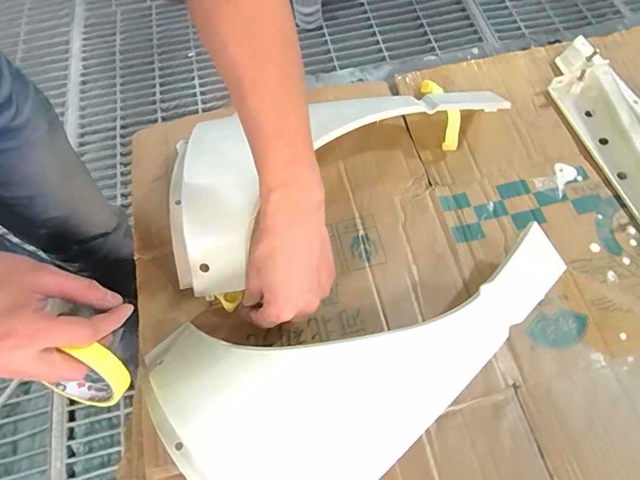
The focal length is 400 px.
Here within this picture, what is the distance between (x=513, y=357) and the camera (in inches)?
15.10

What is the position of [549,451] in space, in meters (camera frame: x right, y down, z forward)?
(0.210, 0.193, 0.347)

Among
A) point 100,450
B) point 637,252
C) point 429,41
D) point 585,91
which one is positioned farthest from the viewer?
point 429,41

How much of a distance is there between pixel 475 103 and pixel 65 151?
1.861ft

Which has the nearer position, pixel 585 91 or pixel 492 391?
pixel 492 391

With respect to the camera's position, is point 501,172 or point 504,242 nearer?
point 504,242

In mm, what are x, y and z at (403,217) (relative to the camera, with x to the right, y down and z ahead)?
(98, -26, 452)

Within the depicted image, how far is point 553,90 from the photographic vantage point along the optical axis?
510 mm

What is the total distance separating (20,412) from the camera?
3.406 ft

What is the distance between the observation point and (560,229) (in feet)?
1.408

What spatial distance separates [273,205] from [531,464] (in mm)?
324

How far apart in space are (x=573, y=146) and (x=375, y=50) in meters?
1.231

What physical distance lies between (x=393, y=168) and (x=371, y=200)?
5.3cm

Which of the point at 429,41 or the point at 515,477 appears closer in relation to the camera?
the point at 515,477

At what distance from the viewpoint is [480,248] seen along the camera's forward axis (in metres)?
0.434

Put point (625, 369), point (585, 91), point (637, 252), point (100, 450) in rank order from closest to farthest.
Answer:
point (625, 369), point (637, 252), point (585, 91), point (100, 450)

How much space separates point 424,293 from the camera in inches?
16.26

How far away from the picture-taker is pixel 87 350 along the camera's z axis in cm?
32.0

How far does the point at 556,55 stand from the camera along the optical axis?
0.532 metres

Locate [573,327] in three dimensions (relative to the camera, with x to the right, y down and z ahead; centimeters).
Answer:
(26.3, 9.1, 39.1)

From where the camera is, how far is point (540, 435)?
353 mm

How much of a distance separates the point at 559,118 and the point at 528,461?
414mm

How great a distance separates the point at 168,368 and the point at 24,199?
392 mm
